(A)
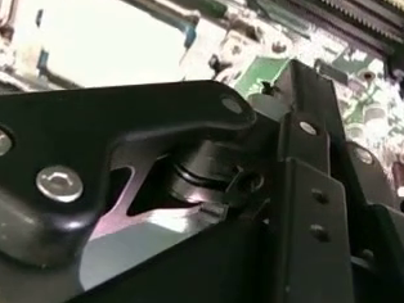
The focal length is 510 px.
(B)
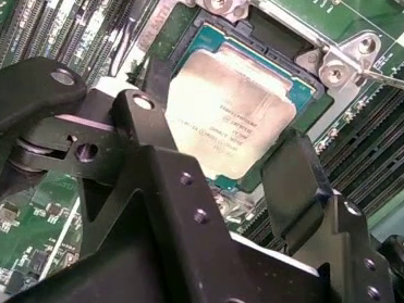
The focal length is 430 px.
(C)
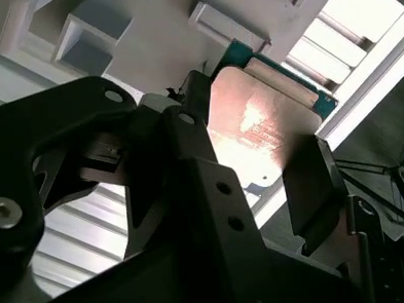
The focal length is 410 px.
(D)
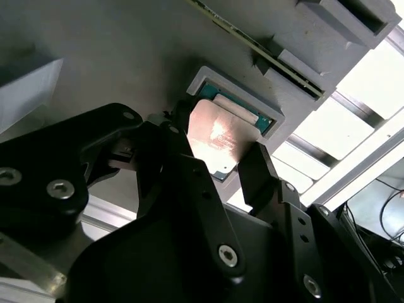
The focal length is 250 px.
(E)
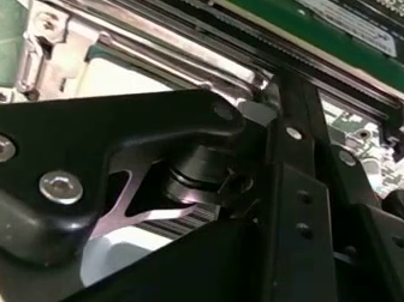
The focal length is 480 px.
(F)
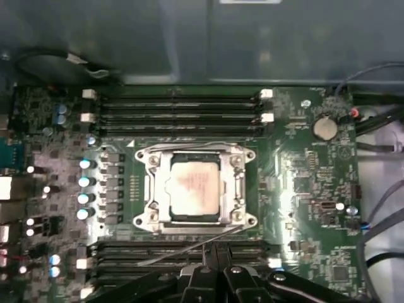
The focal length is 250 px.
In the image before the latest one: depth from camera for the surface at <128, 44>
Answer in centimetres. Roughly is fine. It's roughly 15 centimetres from the lens.
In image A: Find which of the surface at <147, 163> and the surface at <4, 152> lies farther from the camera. The surface at <147, 163> is further away.
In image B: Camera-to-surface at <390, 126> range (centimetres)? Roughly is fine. The surface at <390, 126> sits about 16 centimetres away.
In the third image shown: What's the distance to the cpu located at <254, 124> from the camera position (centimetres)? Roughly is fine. It's 15 centimetres away.
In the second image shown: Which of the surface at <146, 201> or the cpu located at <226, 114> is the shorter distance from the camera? The surface at <146, 201>, by the look of it.
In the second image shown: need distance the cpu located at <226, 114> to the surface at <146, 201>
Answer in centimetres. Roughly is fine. The distance is about 7 centimetres.
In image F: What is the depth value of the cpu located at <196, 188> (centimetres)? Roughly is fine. Its depth is about 21 centimetres.
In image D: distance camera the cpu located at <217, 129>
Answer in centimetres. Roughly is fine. That's 14 centimetres.
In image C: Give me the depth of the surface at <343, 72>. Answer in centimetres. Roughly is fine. That's 31 centimetres.
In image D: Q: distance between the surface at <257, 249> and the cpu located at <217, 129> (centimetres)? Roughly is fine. I get 8 centimetres.
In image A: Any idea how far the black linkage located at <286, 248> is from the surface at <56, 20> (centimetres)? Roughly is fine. It comes to 12 centimetres.
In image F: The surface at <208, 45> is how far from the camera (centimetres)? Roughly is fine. About 16 centimetres from the camera.
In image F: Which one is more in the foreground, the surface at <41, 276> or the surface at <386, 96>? The surface at <41, 276> is the nearer one.
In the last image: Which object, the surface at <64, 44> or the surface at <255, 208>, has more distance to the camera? The surface at <255, 208> is further.
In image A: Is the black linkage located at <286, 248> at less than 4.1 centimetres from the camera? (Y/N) N.
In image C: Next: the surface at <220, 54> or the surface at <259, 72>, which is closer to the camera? The surface at <259, 72> is the nearer one.
